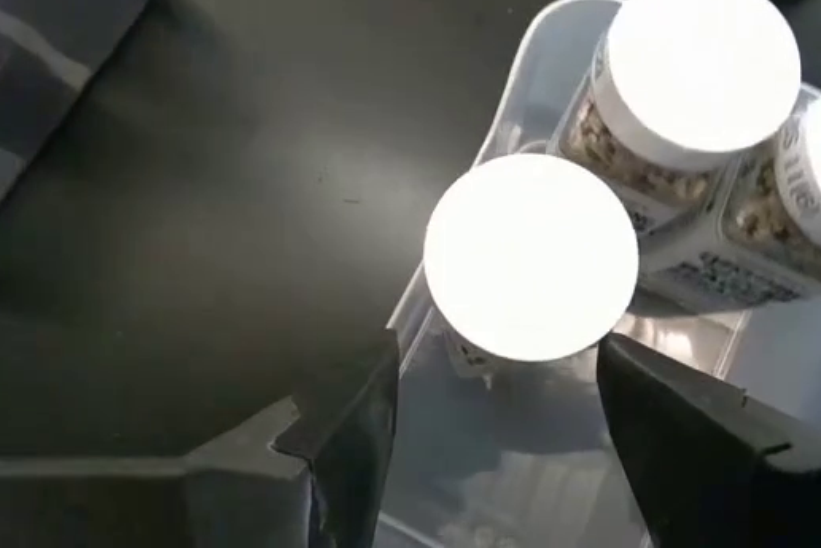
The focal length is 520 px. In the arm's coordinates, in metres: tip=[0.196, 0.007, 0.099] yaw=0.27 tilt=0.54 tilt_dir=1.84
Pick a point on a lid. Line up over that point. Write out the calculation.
Lid: at (530, 247)
Going straight down, the gripper lands at: (501, 351)
Error right in the image ≈ 0.006 m
Error up in the image ≈ 0.021 m
Image right, in the arm's axes = (cos(yaw), sin(yaw)) = (cos(0.27), sin(0.27)) = (0.964, 0.267)
Image up, in the arm's axes = (-sin(yaw), cos(yaw)) = (-0.267, 0.964)
Move = error right × image right + error up × image up = 0.006 × (0.964, 0.267) + 0.021 × (-0.267, 0.964) = (0.000, 0.022) m
Target = tip + move = (0.196, 0.007) + (0.000, 0.022) = (0.196, 0.029) m
Distance to move = √(0.000² + 0.022²) = 0.022 m
Lined up before the move (within 0.02 m)? 0.022 ≥ 0.02, so no
